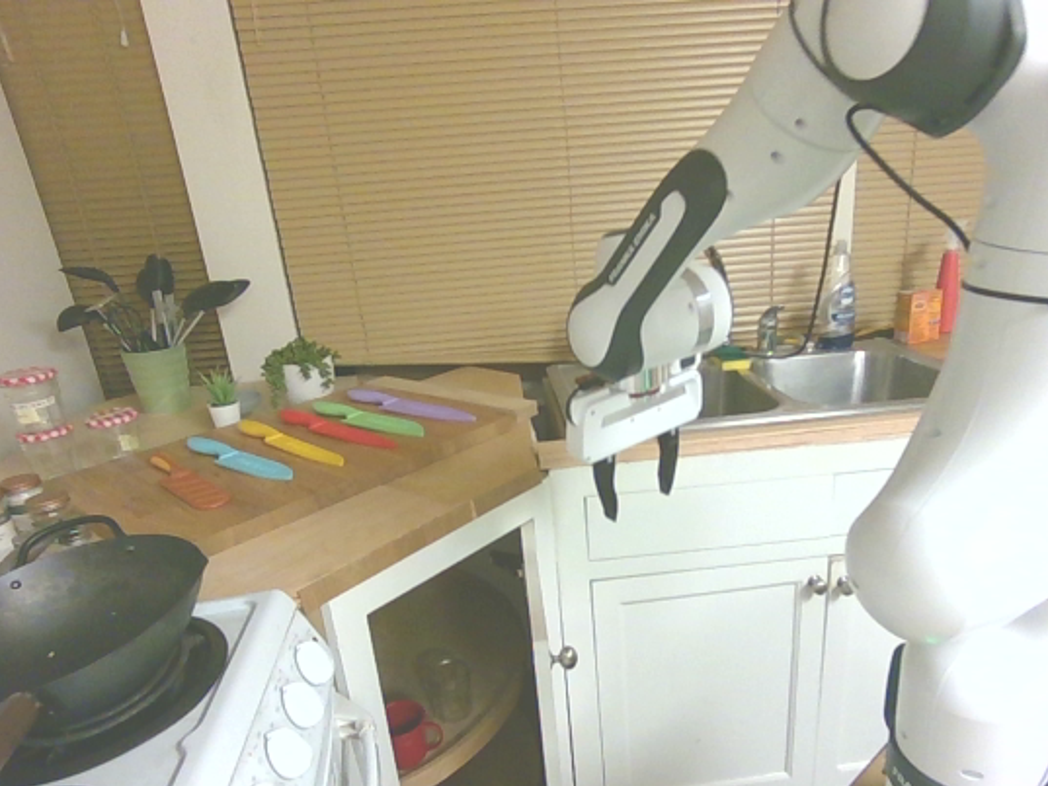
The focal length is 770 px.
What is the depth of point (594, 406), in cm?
87.8
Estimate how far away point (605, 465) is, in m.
0.928
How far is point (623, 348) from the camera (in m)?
0.729
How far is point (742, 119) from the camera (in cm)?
59.0
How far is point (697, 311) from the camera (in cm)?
76.6
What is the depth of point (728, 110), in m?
0.606
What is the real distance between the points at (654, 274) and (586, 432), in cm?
25.6
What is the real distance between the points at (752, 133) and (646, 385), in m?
0.342
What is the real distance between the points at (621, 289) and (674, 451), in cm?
33.7
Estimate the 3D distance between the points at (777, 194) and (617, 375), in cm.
22.7
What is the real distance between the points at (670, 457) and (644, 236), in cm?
38.4
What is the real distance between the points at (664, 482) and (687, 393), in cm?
12.4
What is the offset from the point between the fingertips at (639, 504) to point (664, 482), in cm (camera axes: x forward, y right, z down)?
0.7, 3.4, -2.8
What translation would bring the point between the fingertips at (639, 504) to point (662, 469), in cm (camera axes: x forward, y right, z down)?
0.1, 3.1, -4.6
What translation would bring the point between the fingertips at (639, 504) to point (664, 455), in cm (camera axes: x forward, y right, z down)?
-1.1, 3.1, -6.3
